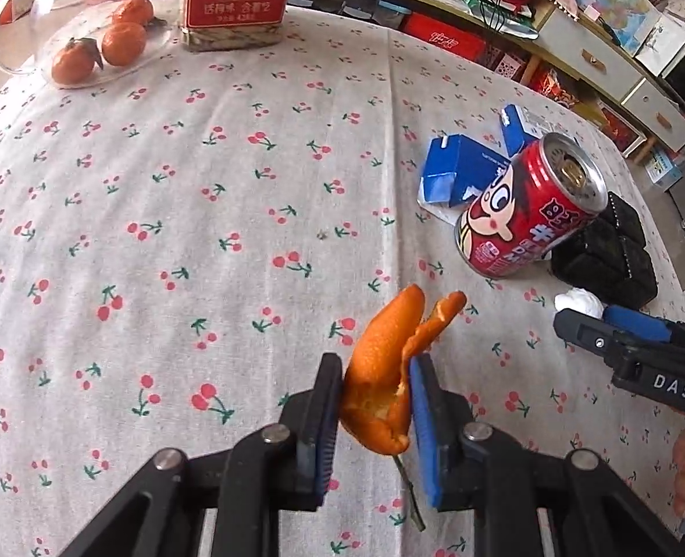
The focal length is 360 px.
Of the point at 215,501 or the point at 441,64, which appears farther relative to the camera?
the point at 441,64

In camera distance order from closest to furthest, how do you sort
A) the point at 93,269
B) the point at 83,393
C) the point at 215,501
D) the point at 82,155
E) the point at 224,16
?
the point at 215,501 < the point at 83,393 < the point at 93,269 < the point at 82,155 < the point at 224,16

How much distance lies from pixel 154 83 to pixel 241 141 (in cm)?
9.7

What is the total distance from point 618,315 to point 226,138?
30.0 cm

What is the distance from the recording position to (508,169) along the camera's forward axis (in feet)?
0.540

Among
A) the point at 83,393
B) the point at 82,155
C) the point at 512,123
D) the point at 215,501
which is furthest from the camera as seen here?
the point at 512,123

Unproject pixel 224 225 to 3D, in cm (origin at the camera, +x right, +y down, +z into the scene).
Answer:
(-6.0, -2.6, 17.3)

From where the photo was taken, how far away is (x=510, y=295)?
0.206 m

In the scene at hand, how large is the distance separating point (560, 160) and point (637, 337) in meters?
0.099

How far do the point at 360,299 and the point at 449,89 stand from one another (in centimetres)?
24.7

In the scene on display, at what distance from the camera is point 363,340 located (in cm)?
12.6

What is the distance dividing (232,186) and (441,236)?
12.5 centimetres

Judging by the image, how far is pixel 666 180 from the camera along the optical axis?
116.7cm

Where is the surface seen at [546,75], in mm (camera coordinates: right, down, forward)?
(718, -736, 984)

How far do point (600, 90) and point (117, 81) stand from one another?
4.771 ft

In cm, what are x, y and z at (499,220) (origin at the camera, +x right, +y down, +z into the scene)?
(8.1, -3.0, 17.1)

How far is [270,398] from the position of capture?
0.142m

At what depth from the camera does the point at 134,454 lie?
11.5cm

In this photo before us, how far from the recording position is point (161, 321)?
14.4 cm

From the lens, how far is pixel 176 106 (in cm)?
20.0

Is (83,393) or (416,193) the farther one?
(416,193)

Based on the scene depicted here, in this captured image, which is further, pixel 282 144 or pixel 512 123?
pixel 512 123

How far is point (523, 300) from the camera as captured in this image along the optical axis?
0.679ft
